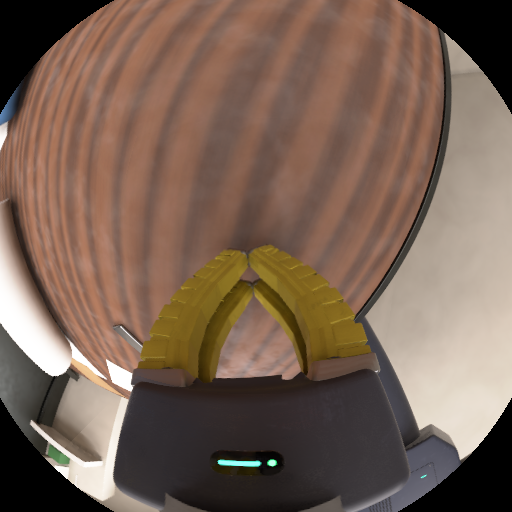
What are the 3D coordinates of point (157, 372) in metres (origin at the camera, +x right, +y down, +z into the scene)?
(-0.037, 0.044, 0.049)

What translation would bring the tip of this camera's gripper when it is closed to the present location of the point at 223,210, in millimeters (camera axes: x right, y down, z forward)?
(-25, -54, 6)

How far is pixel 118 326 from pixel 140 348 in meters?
0.07

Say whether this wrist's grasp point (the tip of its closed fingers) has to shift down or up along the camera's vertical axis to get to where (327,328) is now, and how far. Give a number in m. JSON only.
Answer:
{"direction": "down", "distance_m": 0.017}

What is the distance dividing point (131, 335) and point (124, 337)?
0.02 m

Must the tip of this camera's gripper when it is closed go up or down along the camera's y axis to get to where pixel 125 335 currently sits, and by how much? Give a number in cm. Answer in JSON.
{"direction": "down", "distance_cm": 13.3}

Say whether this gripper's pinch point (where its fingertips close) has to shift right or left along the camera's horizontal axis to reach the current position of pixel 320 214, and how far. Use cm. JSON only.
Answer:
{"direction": "right", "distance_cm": 6.6}

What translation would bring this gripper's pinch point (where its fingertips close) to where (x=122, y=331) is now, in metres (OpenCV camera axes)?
(-0.235, 0.123, 0.086)

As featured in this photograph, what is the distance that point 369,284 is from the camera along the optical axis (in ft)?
0.68

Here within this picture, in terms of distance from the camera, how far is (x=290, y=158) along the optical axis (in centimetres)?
13.2

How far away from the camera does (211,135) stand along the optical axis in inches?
4.68

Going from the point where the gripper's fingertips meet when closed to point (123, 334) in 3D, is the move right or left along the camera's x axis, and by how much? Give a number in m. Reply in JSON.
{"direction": "left", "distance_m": 0.239}

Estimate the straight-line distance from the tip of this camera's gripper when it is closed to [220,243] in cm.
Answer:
4.5

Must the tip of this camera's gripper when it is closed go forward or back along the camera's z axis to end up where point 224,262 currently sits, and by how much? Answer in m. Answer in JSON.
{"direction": "back", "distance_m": 0.027}

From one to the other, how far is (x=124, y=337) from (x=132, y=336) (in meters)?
0.02

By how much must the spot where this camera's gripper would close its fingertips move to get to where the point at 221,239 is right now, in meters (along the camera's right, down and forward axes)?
(-0.029, -0.029, 0.020)

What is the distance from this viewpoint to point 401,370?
2.430 ft

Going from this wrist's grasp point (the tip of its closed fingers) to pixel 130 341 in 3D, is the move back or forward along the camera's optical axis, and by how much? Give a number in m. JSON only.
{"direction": "forward", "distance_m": 0.101}

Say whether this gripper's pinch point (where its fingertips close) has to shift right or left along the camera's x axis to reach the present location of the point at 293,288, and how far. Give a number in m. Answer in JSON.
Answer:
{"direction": "right", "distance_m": 0.024}

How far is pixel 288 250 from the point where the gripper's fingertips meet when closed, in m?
0.05
